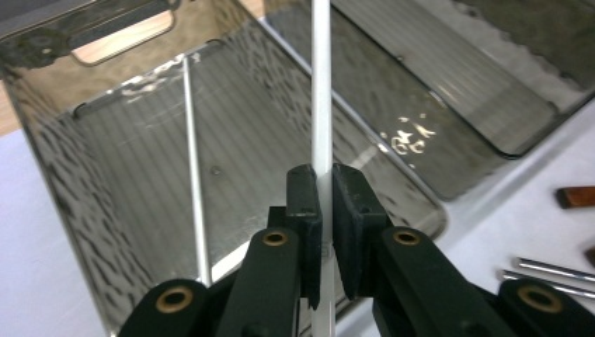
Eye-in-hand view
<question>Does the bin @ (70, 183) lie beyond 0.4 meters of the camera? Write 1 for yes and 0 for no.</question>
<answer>0</answer>
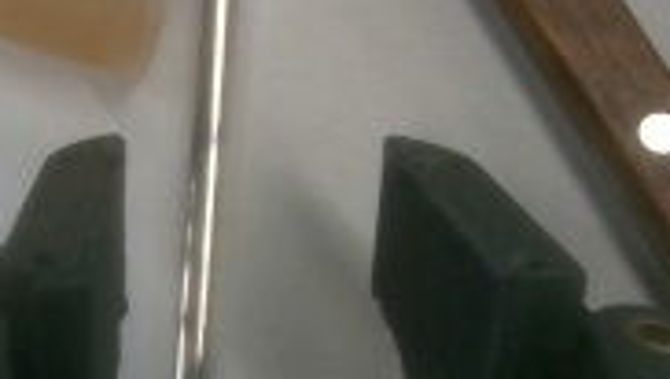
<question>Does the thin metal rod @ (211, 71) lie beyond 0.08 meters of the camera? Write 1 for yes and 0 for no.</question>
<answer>1</answer>
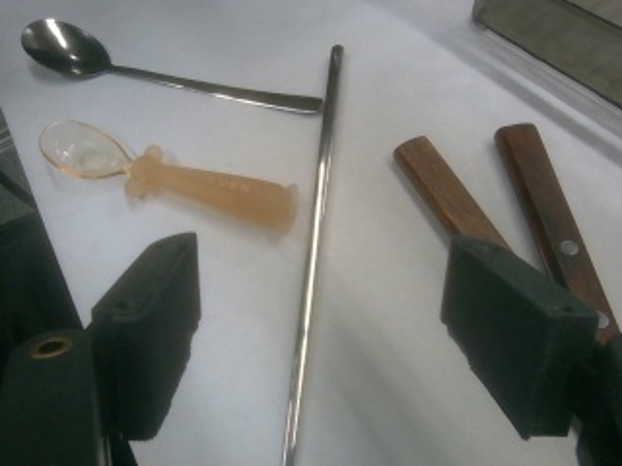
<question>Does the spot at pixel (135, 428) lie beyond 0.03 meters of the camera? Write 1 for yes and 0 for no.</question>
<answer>1</answer>
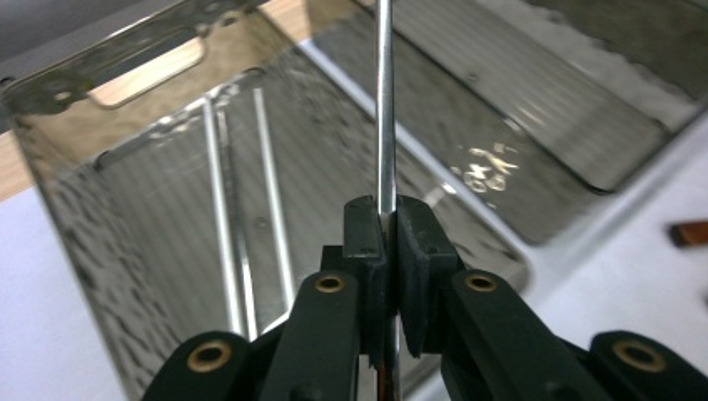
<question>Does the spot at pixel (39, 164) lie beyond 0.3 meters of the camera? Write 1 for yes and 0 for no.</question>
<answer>0</answer>
